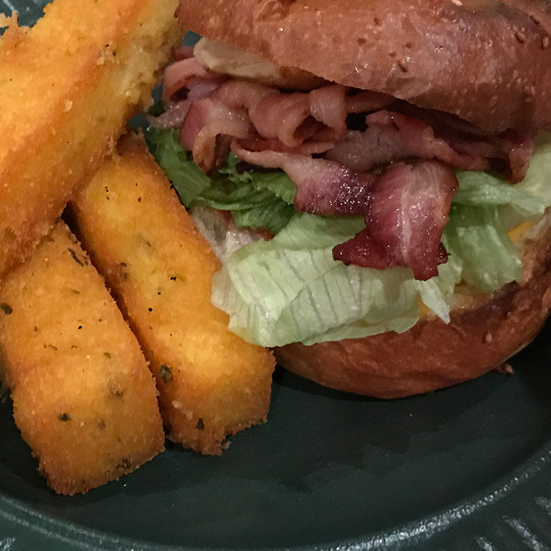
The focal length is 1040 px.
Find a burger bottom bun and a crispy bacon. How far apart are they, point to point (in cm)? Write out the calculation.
Burger bottom bun: pixel (457, 338), depth ≈ 27.4 cm
Crispy bacon: pixel (346, 153), depth ≈ 27.0 cm
Gap across the image ≈ 5.7 cm
Depth gap = 27.4 - 27.0 = 0.4 cm
Total distance = √(gap across the image² + depth gap²) = √(5.7² + 0.4²) = 5.7 cm
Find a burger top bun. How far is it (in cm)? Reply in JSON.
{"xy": [404, 27], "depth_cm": 25.1}
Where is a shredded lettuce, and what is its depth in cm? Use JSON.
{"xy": [345, 292], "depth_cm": 26.7}
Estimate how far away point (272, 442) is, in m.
0.276
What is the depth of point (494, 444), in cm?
26.9
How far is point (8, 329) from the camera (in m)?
0.262
